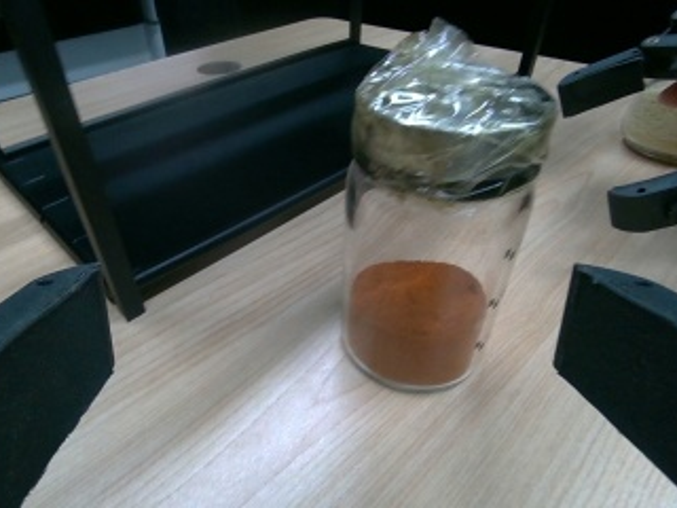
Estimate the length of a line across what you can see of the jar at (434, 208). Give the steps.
Actual size ~ 7.1 cm
Opposite edges: (346, 185), (524, 232)
Size in the image = sqrt((524 - 346)**2 + (232 - 185)**2) = 184 px
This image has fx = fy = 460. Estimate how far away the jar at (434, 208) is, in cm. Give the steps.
Depth = focal length * actual size / size in the image = 460 * 7.1 / 184 = 17.8 cm
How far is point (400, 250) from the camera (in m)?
0.18
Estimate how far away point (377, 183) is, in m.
0.17
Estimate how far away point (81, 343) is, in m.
0.08
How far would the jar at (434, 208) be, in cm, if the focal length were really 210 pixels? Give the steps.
Depth = focal length * actual size / size in the image = 210 * 7.1 / 184 = 8.1 cm
